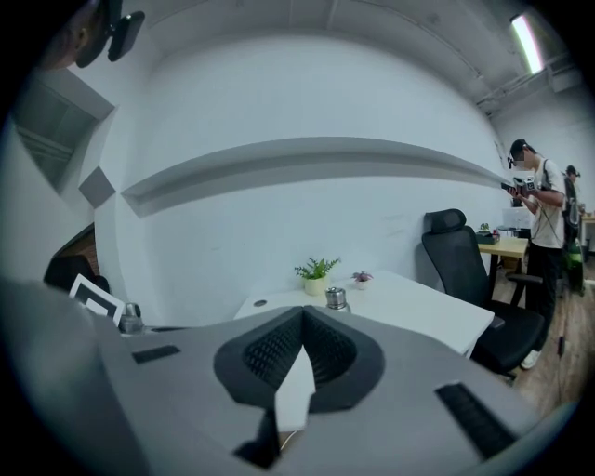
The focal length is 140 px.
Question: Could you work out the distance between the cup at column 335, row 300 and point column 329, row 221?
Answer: 478 millimetres

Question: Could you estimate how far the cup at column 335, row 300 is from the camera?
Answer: 332 millimetres

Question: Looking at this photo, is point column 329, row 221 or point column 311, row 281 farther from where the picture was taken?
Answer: point column 329, row 221

